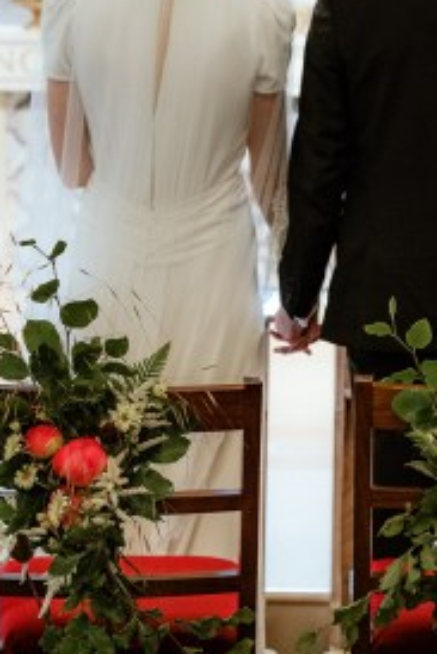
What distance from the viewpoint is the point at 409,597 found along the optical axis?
9.04 feet

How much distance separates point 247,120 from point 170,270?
0.30 meters

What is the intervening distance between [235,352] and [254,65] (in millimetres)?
520

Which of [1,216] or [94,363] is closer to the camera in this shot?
[94,363]

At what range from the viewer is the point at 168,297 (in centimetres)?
340

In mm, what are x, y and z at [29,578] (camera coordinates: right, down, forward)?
(-285, 381, 2908)

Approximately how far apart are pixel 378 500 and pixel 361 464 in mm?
69

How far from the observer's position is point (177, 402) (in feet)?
9.20

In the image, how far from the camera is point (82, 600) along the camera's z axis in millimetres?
2777

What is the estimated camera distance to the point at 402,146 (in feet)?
10.5

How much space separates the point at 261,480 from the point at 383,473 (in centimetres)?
42

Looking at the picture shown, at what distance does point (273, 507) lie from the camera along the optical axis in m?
5.07

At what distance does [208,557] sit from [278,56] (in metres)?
0.89

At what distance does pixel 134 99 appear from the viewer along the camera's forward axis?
3343 millimetres

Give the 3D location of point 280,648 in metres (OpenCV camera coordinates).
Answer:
(0.14, 0.71, 4.20)

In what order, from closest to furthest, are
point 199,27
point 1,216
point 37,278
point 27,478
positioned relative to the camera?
point 27,478 → point 199,27 → point 37,278 → point 1,216

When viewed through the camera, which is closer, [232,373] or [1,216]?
[232,373]

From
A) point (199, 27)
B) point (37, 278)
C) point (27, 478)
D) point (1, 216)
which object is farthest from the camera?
point (1, 216)

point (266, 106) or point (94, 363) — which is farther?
point (266, 106)

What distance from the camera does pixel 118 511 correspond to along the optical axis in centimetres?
275

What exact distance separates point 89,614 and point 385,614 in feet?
1.52

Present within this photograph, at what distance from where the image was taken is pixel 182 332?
3419mm

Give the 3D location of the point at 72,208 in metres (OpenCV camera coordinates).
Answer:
(-0.27, -0.22, 3.53)
